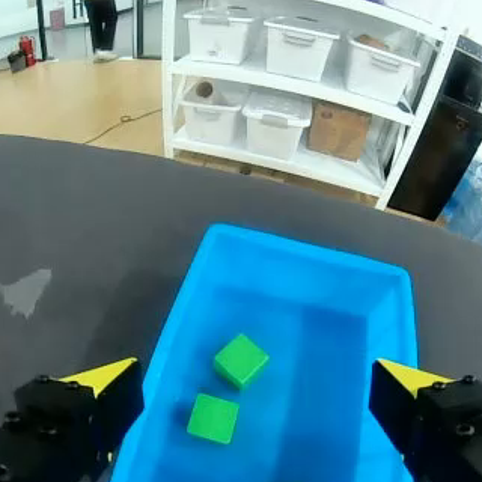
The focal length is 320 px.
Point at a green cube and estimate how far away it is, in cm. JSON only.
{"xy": [238, 362], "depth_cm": 22.8}
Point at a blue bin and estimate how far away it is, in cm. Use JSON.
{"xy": [326, 309], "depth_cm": 28.9}
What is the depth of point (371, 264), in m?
0.247
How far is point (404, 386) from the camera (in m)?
0.083
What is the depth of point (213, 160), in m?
1.567
